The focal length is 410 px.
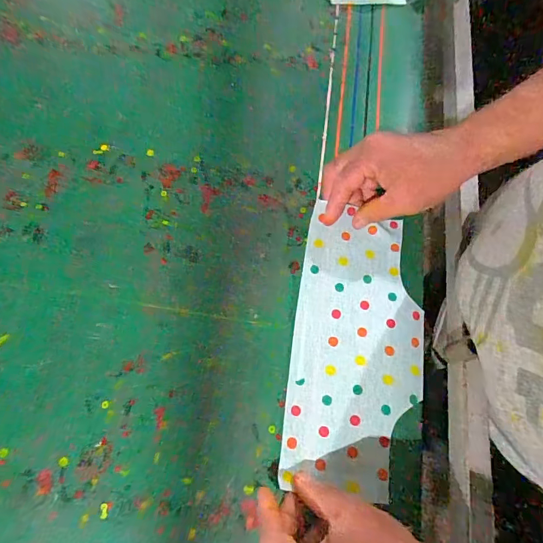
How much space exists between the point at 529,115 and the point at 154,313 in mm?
397

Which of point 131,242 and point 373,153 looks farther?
point 131,242

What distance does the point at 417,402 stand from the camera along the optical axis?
0.397 meters

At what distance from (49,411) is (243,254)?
249 mm

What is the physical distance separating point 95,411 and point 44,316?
4.55 inches

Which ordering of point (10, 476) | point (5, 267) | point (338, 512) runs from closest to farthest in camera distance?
point (338, 512)
point (10, 476)
point (5, 267)

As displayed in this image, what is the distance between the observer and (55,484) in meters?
0.371

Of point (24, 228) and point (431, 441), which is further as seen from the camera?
point (24, 228)

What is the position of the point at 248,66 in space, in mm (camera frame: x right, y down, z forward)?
(-30, -269, 538)

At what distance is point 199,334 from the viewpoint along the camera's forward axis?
0.423 m

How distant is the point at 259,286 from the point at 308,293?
55 millimetres

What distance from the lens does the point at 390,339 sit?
0.413 m

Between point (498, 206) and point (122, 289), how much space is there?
369 millimetres

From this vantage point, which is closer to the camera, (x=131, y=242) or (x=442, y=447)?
(x=442, y=447)

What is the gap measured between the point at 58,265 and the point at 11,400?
14.2 centimetres

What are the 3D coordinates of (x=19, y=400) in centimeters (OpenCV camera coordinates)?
(-24.9, 12.8, 40.4)

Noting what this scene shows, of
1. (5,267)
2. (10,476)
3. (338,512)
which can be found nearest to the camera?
(338,512)

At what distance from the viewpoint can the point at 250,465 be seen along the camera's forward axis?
0.374 m

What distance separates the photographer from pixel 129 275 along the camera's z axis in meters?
0.442

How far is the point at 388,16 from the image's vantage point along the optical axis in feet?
1.898

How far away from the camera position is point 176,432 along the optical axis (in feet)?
1.286

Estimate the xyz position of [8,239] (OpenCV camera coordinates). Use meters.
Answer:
(-0.289, -0.036, 0.450)

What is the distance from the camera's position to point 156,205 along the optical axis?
0.469m
